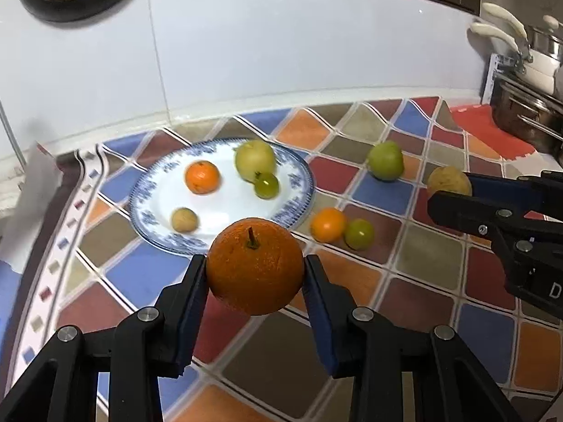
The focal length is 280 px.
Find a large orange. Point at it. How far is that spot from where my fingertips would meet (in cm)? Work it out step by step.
Where the fingertips would meet: pixel (254, 263), depth ≈ 13.1 cm
Large orange: pixel (255, 266), depth ≈ 9.8 cm
Forward = object depth − fingertip depth = 9.8 − 13.1 = -3.3 cm
Right of the fingertips ≈ 0.1 cm
Down from the fingertips ≈ -0.8 cm
Distance = √(forward² + right² + down²) = √((-3.3)² + 0.1² + (-0.8)²) = 3.4 cm
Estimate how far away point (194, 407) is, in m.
0.145
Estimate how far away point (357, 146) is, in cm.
40.5
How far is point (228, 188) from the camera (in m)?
0.333
